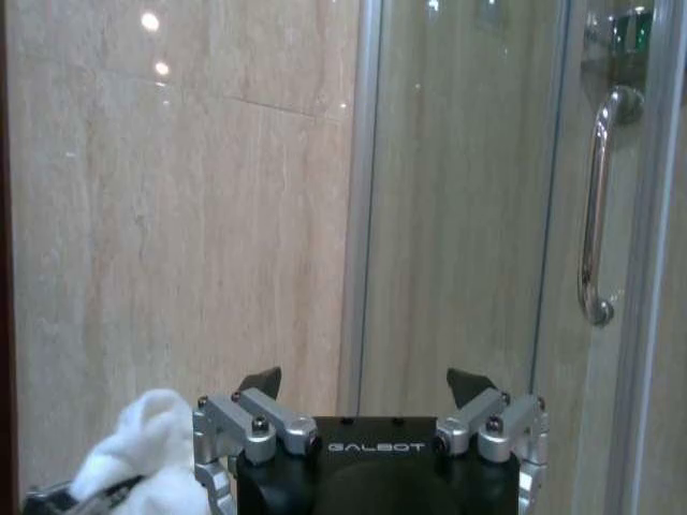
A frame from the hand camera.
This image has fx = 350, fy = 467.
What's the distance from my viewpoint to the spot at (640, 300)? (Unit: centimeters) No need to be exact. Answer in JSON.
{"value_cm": 30}
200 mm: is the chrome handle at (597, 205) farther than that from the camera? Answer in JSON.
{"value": true}
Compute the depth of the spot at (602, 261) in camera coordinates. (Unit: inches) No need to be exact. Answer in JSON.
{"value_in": 12}
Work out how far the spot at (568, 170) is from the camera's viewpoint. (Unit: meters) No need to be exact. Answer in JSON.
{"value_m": 0.32}
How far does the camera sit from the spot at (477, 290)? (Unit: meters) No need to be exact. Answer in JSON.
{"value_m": 0.42}
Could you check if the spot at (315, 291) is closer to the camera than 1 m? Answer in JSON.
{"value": true}
